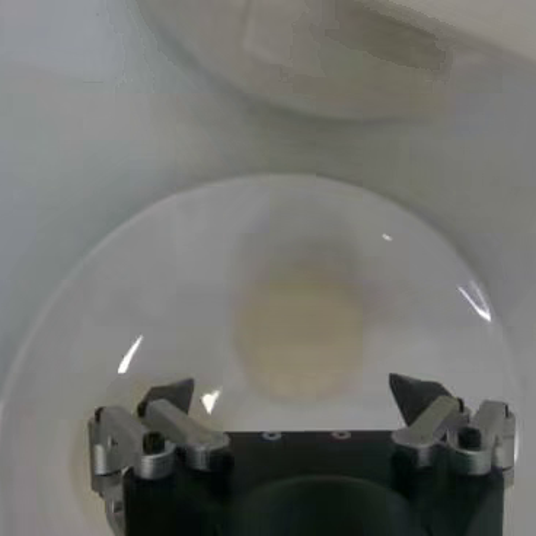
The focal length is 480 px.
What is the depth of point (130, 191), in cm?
27.5
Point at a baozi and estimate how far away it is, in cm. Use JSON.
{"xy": [299, 334], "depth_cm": 29.5}
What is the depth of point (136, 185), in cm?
27.6
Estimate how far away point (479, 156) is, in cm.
32.9
